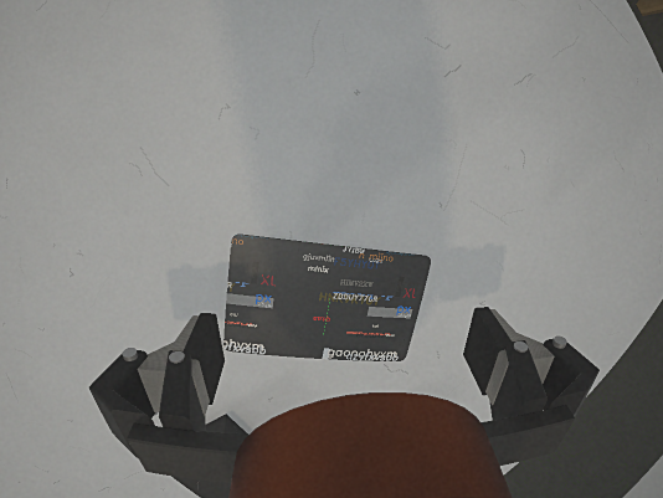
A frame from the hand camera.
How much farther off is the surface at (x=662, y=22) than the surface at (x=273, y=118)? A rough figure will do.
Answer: 38 inches
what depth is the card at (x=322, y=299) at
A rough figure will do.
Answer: 6 inches
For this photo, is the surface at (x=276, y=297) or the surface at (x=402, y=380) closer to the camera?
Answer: the surface at (x=276, y=297)
